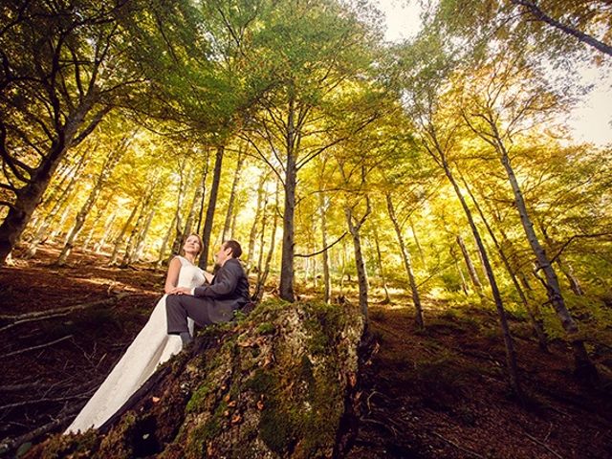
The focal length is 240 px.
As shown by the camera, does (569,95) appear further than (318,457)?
Yes

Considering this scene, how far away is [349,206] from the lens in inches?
395

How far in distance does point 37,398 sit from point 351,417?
445 cm

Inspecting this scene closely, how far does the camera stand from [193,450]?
143 cm

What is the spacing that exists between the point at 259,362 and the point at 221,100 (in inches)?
189

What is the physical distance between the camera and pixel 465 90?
26.6ft

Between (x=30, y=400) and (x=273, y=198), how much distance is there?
518 inches

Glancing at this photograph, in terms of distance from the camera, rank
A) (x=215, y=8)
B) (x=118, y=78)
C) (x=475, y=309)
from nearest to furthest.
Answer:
(x=118, y=78)
(x=215, y=8)
(x=475, y=309)

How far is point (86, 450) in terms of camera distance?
4.86ft

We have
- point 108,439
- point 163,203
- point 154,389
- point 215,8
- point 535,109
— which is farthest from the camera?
point 163,203

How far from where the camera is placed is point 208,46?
5539 mm

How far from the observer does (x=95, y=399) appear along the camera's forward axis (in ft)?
7.82

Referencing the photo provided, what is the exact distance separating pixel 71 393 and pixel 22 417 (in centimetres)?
50

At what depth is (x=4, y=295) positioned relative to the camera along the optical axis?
5547 mm

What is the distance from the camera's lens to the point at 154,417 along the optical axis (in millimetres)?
1670

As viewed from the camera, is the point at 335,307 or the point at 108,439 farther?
the point at 335,307

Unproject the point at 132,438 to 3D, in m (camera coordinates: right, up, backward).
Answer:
(-1.10, -1.32, -1.53)

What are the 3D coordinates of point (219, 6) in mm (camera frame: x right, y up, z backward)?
(-2329, 6009, -6512)

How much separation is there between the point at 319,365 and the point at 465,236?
18710mm

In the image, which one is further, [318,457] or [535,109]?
[535,109]

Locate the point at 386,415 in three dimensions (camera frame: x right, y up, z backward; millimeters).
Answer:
(1466, -3375, -4391)

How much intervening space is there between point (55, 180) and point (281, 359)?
18.0m

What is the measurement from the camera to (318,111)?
6.40m
